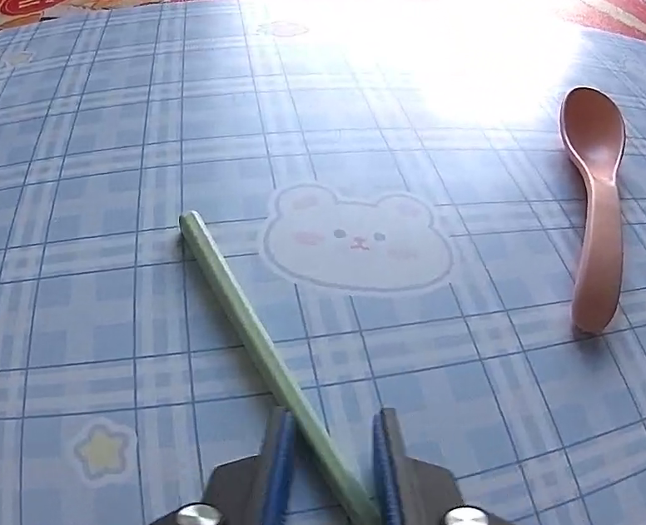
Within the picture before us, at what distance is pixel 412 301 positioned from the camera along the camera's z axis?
0.16m

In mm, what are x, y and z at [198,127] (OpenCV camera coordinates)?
(-53, -58, 211)

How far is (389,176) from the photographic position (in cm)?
20.1

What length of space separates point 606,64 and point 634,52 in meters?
0.07

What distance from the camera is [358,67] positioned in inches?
10.14

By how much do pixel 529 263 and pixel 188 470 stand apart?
13.5 centimetres

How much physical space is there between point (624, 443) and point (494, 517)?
8.7 cm

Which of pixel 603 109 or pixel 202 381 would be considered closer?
pixel 202 381

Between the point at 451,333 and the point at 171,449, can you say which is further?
the point at 451,333

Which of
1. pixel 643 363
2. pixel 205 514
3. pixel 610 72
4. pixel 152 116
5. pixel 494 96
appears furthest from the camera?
pixel 610 72

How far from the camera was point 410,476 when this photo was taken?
0.09 meters

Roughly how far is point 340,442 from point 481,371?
49mm

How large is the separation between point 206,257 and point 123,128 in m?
0.09

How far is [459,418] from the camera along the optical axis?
0.449 ft

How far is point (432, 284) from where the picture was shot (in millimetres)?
167

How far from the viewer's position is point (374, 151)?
0.689 feet

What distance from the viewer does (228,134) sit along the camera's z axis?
8.26 inches

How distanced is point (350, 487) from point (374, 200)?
0.354ft

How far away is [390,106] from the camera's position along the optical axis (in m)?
0.23

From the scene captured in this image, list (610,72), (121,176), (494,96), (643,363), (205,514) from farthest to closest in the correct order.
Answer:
(610,72) > (494,96) > (121,176) > (643,363) > (205,514)

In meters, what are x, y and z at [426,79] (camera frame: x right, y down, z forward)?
(0.055, -0.098, 0.258)

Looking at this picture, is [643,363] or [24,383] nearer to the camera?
[24,383]

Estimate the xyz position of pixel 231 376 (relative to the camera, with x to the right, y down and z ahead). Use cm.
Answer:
(-2.5, 3.2, 13.9)
